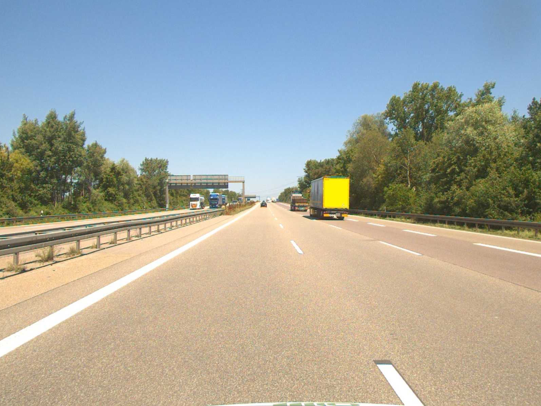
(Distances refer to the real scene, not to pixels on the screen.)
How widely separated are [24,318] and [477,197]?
34.8 meters

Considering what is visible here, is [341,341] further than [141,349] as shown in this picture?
Yes

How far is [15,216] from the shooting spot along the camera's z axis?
58.9 metres

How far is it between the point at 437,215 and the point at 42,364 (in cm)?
4034

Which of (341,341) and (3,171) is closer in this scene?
(341,341)

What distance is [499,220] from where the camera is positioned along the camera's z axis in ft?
102

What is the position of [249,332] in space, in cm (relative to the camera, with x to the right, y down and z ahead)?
(-25, 146, 651)

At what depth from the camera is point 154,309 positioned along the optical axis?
25.6 ft

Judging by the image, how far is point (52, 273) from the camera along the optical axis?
12020mm

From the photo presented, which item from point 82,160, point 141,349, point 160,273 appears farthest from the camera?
point 82,160

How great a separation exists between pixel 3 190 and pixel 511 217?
51124 millimetres

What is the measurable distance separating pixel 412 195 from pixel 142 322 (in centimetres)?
5661

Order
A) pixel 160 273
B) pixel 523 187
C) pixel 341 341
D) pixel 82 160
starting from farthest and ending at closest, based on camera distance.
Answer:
pixel 82 160, pixel 523 187, pixel 160 273, pixel 341 341

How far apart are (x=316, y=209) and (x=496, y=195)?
2995cm

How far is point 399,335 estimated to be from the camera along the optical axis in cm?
644

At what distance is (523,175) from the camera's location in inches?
1308

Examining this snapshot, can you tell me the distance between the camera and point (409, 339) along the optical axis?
6.21m

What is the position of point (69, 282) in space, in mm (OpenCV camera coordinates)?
(-3837, 1455, 10612)

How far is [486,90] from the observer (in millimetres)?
51194

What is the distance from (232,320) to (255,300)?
1676 millimetres

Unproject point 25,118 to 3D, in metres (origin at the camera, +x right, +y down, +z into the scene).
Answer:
(-34.11, -11.20, 77.26)

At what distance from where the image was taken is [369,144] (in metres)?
79.2
